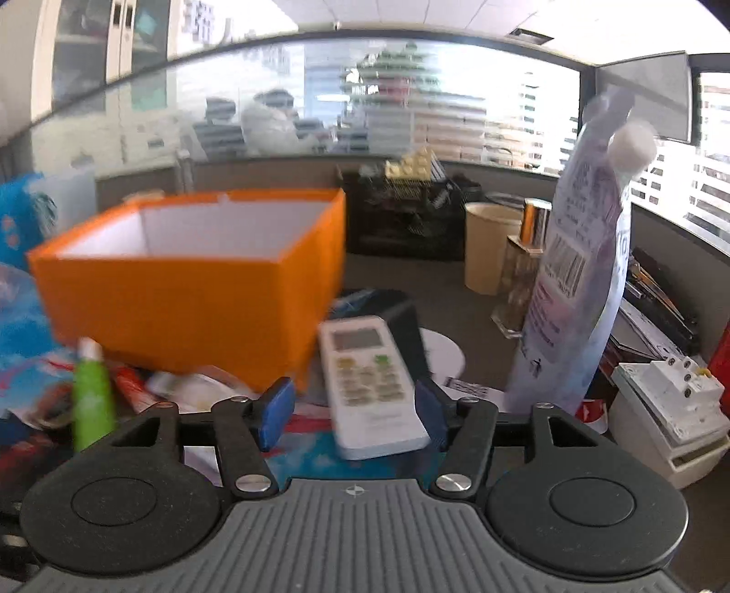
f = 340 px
Query: What's the camera depth reading for the tall purple-white pouch?
Result: Roughly 14.1cm
Query: Where in the image do you see any box, and how far from the camera (in centimetres)?
Result: <192, 292>, 20.6cm
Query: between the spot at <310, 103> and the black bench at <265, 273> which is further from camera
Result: Not in view
